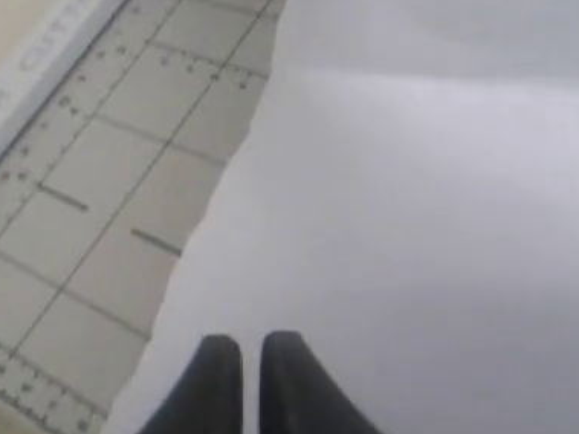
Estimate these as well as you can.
What distance lies between the paper located at [446, 200] and the tips of the gripper? Give it in cm.
8

